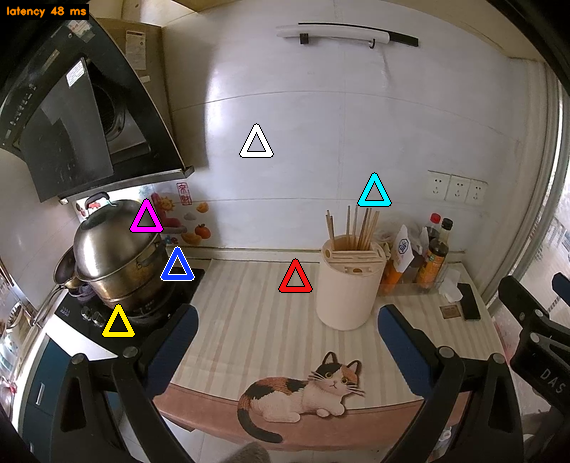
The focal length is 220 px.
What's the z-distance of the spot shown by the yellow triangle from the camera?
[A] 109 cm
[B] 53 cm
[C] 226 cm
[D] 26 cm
B
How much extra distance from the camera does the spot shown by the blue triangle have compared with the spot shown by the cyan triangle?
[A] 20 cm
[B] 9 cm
A
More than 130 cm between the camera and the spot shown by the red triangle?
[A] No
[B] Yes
A
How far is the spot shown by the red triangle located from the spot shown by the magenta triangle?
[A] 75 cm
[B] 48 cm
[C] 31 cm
B
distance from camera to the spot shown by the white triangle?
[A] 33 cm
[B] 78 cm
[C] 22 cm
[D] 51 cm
D
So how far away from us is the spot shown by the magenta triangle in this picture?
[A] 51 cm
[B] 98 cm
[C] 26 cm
A
